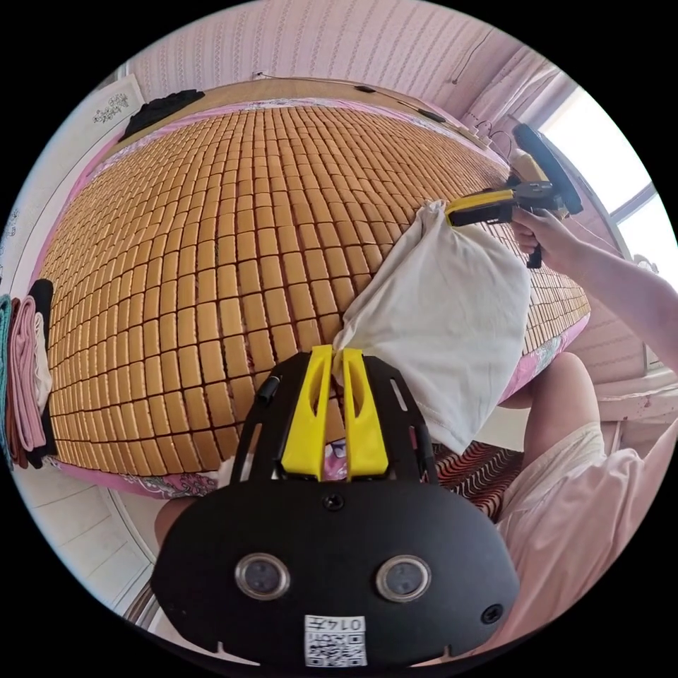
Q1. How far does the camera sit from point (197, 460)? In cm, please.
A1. 14.4 cm

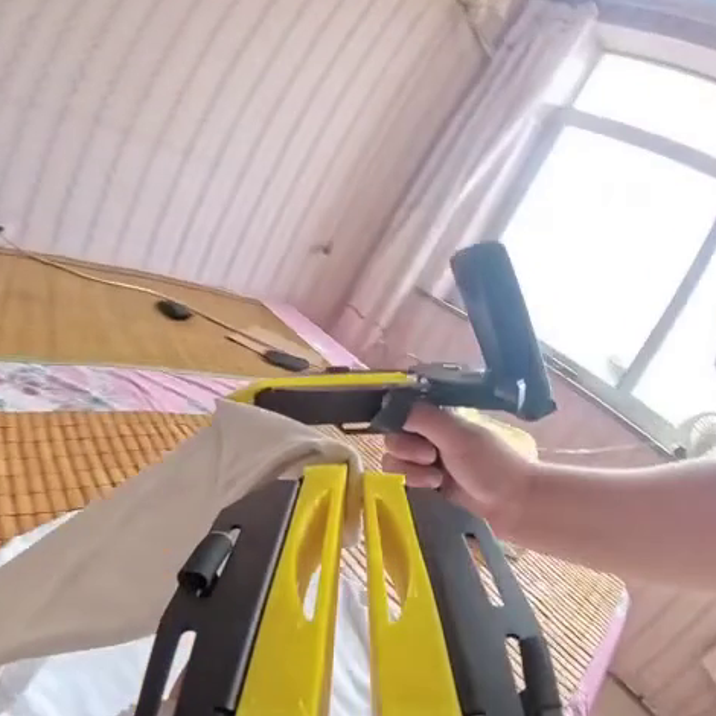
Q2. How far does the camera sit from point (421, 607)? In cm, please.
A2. 7.0 cm

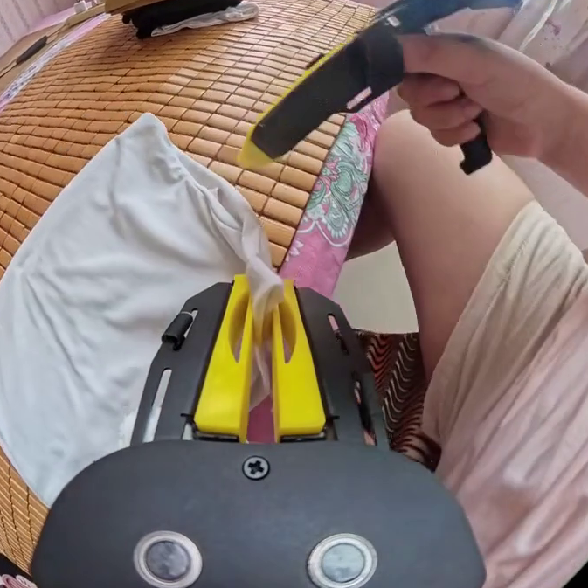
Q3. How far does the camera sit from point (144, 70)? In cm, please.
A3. 27.4 cm

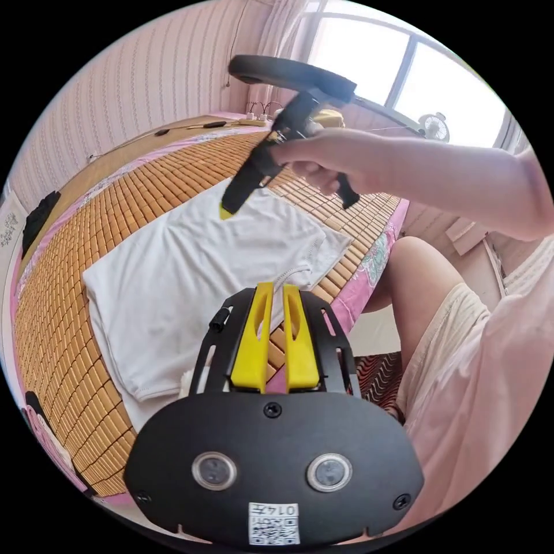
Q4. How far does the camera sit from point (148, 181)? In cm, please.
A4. 37.7 cm

